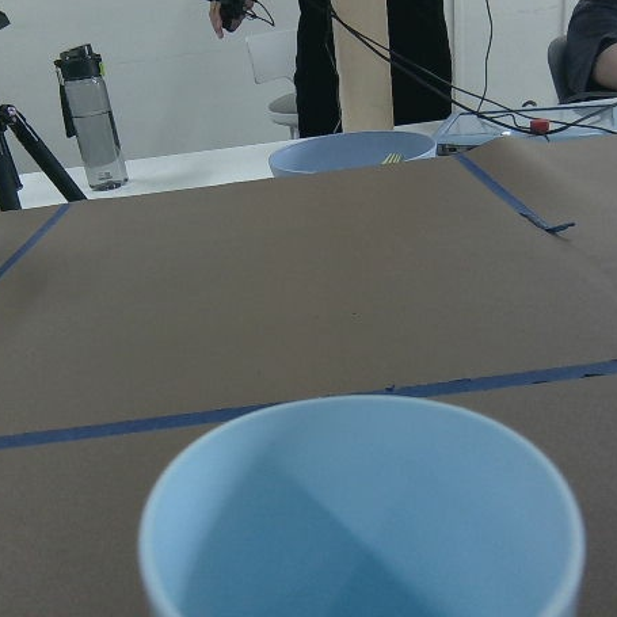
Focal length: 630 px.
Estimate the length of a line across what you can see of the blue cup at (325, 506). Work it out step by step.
Real size ≈ 9.6 cm
Edges: (145, 506), (576, 506)
Size in pixels = 576 - 145 = 431 px
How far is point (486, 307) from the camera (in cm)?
35.1
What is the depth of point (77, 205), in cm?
63.4
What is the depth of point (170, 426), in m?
0.28
